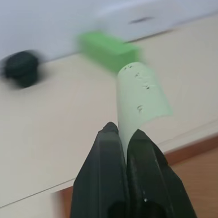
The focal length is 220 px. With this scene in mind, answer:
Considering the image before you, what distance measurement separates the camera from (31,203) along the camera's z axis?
22.3 centimetres

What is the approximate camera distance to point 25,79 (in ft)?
1.395

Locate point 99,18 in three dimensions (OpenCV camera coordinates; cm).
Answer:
(-2.2, -21.2, 52.4)

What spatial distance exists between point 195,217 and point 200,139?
23.7 centimetres

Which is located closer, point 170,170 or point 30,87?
point 170,170

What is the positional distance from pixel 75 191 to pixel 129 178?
0.64 inches

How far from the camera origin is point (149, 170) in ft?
0.212

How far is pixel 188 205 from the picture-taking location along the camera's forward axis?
0.061 m

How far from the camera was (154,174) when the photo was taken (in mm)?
64

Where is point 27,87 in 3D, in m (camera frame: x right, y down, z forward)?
(-0.164, -0.044, 0.446)

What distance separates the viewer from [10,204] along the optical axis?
22.5 cm

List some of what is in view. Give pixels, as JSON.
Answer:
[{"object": "green note", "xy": [143, 95]}]

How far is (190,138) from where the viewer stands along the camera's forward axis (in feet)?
0.924

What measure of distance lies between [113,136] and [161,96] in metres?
0.027

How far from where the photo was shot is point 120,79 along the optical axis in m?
0.121

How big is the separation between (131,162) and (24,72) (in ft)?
1.297
